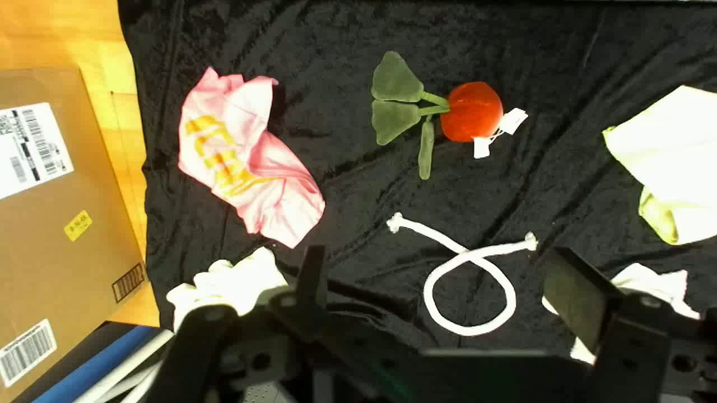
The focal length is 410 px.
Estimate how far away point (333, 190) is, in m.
0.659
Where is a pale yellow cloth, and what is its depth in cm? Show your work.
Pixel: (663, 143)
Edges: (660, 99), (660, 237)
Size in the image = 237 - 99 = 138 px
Actual size ≈ 18.2 cm
Depth = focal length × actual size / size in the image = 410 × 18.2 / 138 = 54.1 cm
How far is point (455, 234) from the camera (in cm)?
65.0
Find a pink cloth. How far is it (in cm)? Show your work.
Pixel: (235, 157)
Edges: (191, 90), (322, 211)
Size in the image = √((322 - 191)² + (211 - 90)²) = 178 px
Actual size ≈ 26.5 cm
Depth = focal length × actual size / size in the image = 410 × 26.5 / 178 = 61.0 cm
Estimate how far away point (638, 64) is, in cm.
52.6
